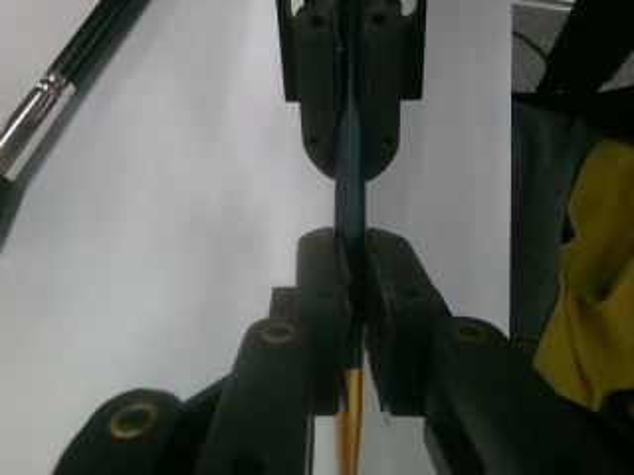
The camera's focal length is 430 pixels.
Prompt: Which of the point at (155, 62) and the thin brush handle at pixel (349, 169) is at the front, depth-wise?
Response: thin brush handle at pixel (349, 169)

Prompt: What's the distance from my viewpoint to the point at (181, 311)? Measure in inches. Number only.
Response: 6.0

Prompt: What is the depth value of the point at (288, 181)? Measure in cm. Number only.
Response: 17.2

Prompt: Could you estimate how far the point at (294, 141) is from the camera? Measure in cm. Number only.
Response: 17.8

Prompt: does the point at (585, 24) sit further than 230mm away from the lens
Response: yes

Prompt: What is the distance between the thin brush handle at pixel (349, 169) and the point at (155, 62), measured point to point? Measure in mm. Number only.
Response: 133

